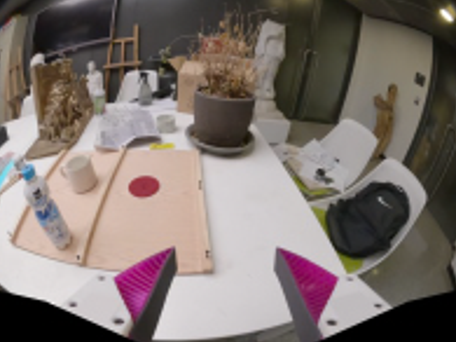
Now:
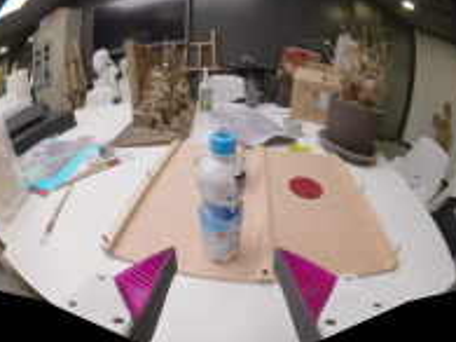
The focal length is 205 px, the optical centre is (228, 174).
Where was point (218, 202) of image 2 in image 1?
[33, 208]
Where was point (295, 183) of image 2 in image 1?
[135, 183]
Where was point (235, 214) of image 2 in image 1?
[46, 215]
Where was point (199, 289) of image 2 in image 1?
[48, 266]
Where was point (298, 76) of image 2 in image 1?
[182, 70]
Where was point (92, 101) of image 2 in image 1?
[25, 109]
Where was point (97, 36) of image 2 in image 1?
[36, 41]
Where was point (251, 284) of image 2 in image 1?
[73, 265]
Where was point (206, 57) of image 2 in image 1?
[129, 52]
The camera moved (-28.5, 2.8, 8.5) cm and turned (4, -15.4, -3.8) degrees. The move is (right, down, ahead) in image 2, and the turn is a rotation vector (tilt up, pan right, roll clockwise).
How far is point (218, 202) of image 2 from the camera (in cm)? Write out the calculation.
Same point in image 1: (33, 208)
Lens distortion: too large to triangulate
Depth by eye ≈ 23.9 cm
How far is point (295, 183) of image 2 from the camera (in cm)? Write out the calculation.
Same point in image 1: (135, 183)
Lens distortion: too large to triangulate
Depth by eye ≈ 50.3 cm
